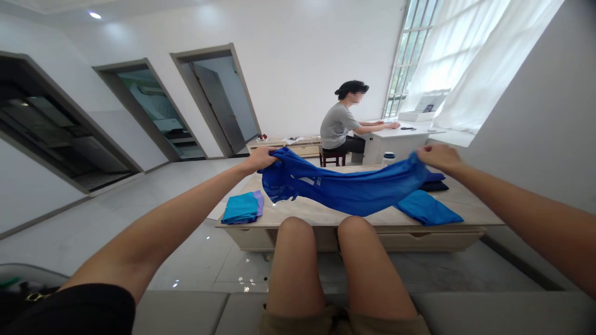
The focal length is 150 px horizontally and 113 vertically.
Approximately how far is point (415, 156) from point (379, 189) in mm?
180

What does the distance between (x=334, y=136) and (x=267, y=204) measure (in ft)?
3.825

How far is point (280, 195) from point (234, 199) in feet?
1.241

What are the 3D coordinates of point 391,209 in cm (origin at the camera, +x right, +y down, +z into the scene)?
(47.5, 27.3, 71.9)

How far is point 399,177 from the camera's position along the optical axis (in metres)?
0.497

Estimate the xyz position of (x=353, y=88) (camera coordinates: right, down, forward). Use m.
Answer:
(0.516, -0.944, 1.288)

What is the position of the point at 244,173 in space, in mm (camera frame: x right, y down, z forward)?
(-124, 17, 351)

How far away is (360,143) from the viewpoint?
1607mm

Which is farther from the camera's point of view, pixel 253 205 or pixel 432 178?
pixel 253 205

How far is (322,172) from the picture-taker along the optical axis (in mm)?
499

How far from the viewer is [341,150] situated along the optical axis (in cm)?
160.2

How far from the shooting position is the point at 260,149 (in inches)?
16.52

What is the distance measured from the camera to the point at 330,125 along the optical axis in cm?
149.7

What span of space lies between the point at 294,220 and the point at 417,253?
832mm

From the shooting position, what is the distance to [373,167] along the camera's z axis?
4.626 feet

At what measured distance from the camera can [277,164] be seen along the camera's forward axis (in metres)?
0.437

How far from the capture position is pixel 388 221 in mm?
662

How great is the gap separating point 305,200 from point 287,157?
56.7cm

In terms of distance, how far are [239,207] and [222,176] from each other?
1.810 ft
